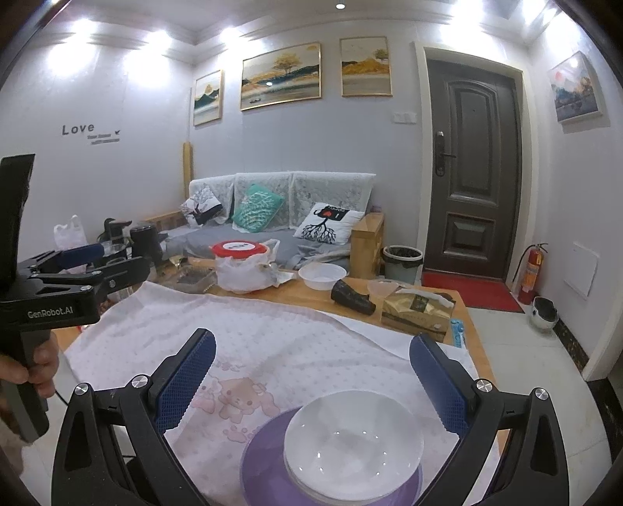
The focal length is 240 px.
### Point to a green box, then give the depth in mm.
I can't answer that: there isn't a green box in the photo.

